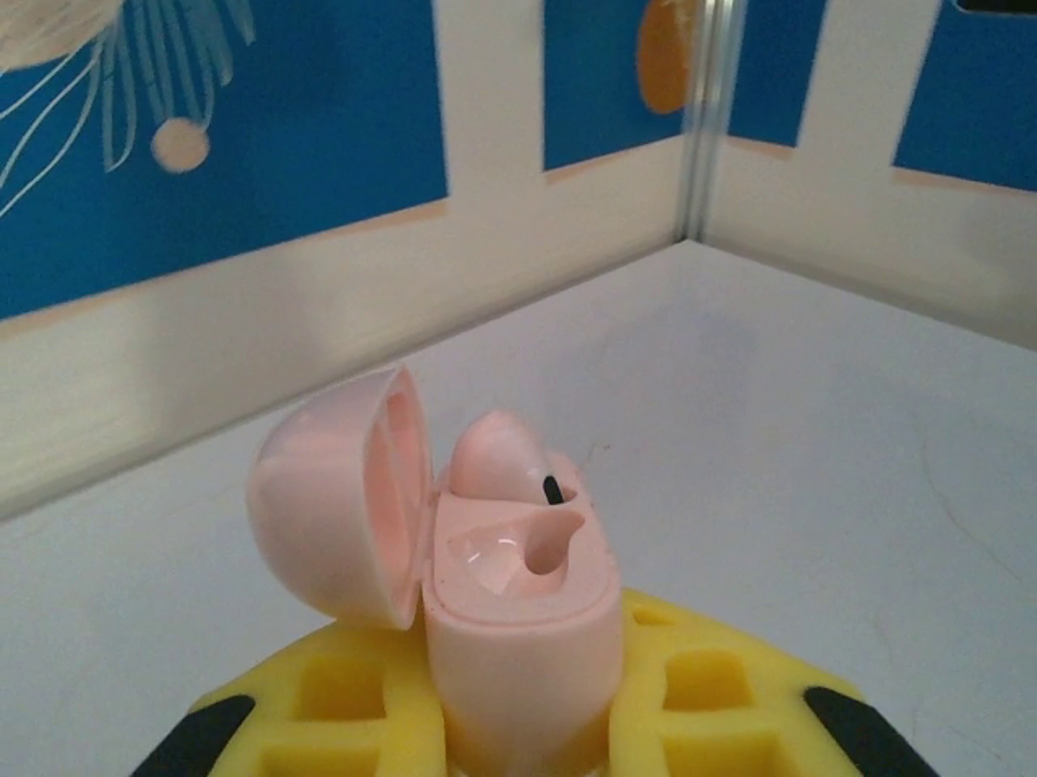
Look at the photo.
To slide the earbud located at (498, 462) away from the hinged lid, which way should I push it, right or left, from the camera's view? right
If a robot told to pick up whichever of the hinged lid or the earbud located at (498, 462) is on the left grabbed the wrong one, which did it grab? the earbud
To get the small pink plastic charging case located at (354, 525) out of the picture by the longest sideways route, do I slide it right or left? right
